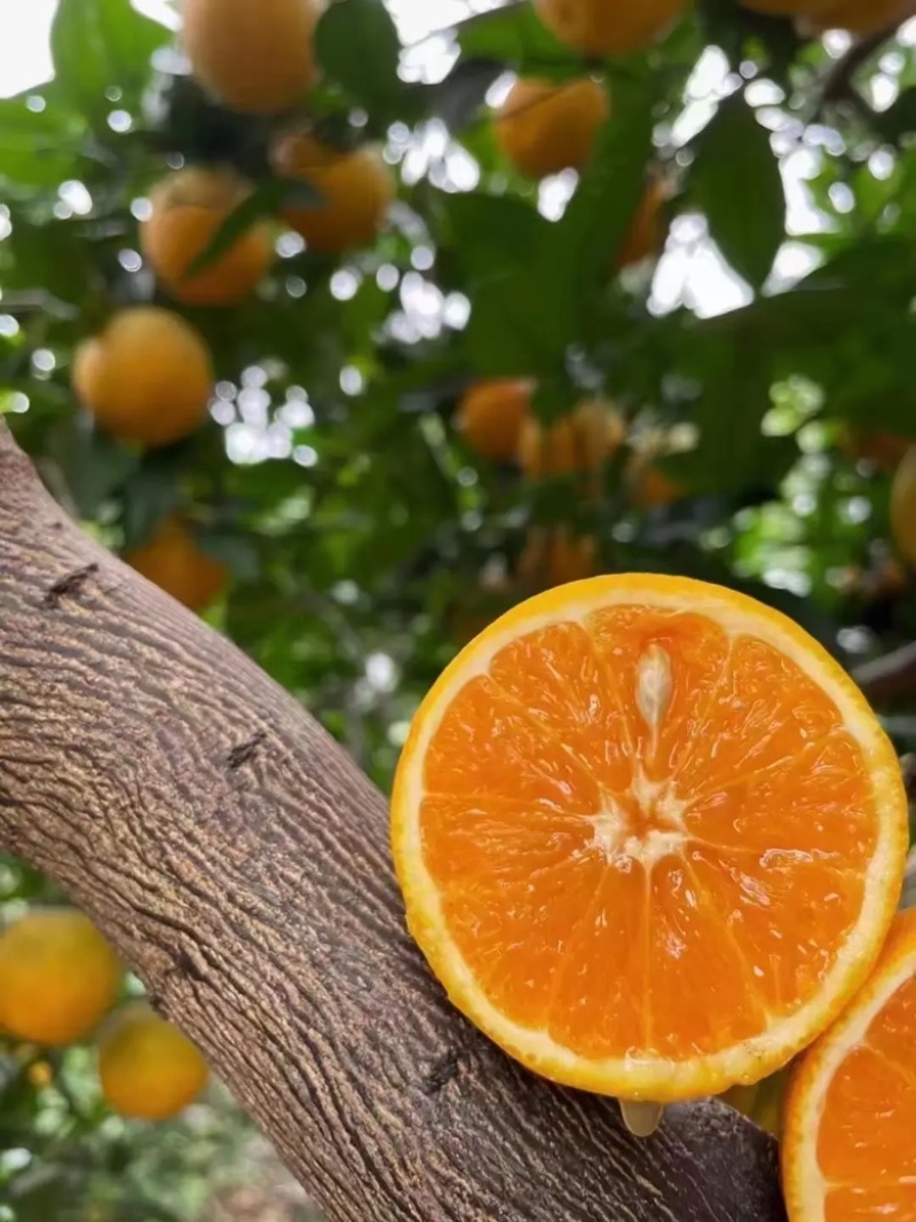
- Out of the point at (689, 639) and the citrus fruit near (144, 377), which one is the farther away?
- The citrus fruit near (144, 377)
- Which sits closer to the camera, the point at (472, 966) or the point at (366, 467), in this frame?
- The point at (472, 966)
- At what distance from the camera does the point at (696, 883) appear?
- 539 mm
